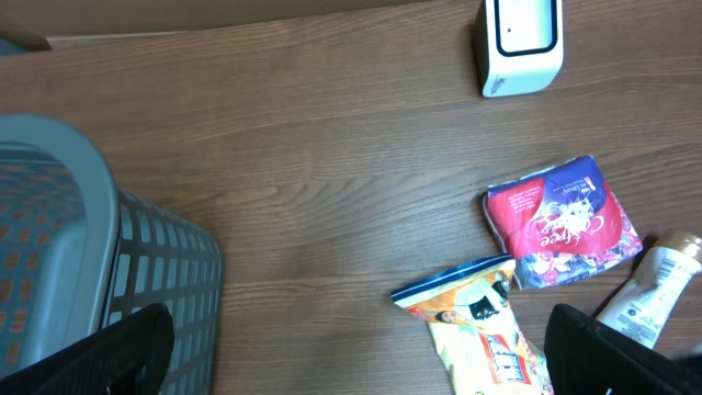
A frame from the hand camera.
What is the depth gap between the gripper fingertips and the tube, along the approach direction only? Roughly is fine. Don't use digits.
Twenty-three centimetres
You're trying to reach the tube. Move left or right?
Right
